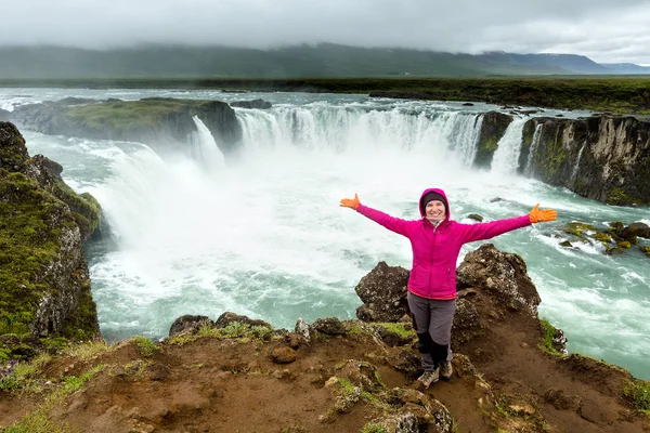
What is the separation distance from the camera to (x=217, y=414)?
4723mm

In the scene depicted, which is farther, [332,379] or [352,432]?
[332,379]

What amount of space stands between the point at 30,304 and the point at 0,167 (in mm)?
5845

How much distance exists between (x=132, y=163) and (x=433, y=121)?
29.3 meters

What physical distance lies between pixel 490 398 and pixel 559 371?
247cm

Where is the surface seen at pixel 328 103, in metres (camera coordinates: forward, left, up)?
(56.50, -0.54, 16.10)

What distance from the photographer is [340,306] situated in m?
15.8

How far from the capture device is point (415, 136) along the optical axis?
42.6 meters

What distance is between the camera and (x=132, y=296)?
16016 millimetres

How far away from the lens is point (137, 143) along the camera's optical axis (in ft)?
104

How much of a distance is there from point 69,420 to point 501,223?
552 cm

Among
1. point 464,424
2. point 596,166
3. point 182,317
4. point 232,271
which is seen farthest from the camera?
point 596,166

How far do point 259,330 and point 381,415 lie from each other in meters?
3.35

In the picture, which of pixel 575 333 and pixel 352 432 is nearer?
pixel 352 432

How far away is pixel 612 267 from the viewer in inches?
763

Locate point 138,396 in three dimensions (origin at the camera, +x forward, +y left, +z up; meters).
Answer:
(4.90, 2.31, -2.23)

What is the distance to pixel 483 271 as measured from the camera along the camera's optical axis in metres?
10.1

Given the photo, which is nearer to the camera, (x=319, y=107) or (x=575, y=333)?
(x=575, y=333)

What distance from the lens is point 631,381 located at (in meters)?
6.74

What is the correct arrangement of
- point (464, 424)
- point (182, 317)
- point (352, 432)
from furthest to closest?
point (182, 317) → point (464, 424) → point (352, 432)

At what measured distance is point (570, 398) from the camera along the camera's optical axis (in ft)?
20.8

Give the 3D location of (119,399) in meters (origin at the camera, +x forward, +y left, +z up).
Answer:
(4.75, 2.45, -2.19)

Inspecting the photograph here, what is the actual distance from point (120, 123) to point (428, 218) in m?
35.4
